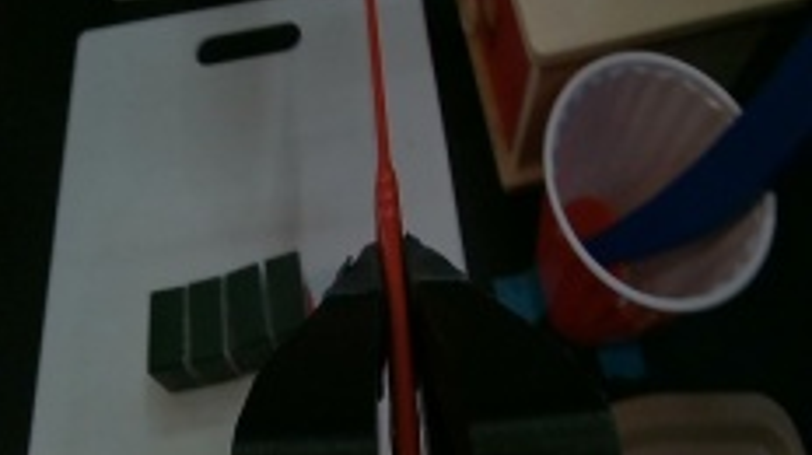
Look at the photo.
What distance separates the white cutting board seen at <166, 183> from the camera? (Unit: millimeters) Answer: Around 407 mm
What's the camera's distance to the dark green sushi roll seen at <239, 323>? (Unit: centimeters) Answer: Around 32.3 cm
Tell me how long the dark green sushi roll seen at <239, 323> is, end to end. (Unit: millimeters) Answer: Around 93 mm
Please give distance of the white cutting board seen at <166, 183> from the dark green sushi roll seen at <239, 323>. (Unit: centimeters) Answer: Around 13.0 cm
